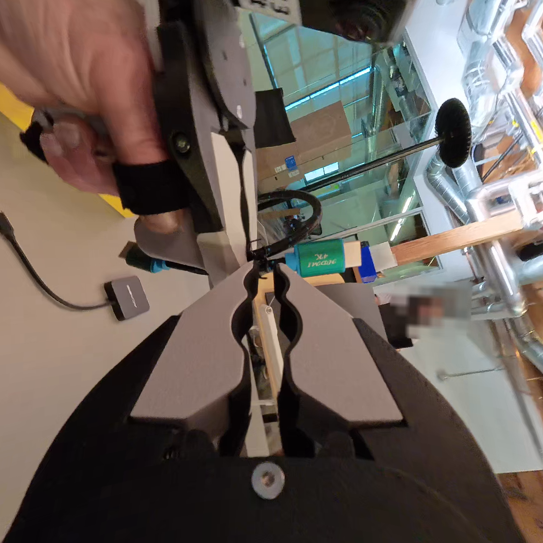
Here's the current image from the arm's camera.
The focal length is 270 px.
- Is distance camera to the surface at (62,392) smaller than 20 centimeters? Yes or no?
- No
